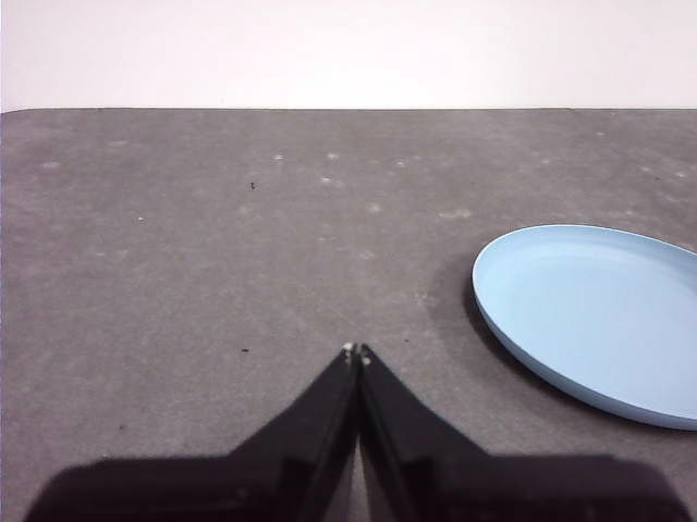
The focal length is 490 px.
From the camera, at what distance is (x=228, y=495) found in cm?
5.2

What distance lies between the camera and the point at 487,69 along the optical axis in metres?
0.773

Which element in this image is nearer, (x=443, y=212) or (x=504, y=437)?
(x=504, y=437)

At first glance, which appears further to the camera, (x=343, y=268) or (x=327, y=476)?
(x=343, y=268)

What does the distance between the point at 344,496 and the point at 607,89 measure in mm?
897

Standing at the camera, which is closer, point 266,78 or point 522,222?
point 522,222

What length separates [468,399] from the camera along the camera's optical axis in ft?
0.909

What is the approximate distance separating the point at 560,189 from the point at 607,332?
25.2 centimetres

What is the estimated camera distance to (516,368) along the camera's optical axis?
11.79 inches

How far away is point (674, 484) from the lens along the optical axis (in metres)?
0.237

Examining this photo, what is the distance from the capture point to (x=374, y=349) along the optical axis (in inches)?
12.08

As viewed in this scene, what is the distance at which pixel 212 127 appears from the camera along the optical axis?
658 mm

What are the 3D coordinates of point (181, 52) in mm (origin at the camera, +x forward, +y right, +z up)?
(692, -244, 292)

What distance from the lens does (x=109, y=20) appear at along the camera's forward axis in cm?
65.8

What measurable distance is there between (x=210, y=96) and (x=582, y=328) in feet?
2.006

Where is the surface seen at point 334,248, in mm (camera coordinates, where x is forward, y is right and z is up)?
(409, -18, 11)

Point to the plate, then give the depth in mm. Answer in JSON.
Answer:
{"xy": [599, 311], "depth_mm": 344}

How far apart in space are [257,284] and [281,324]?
50 mm
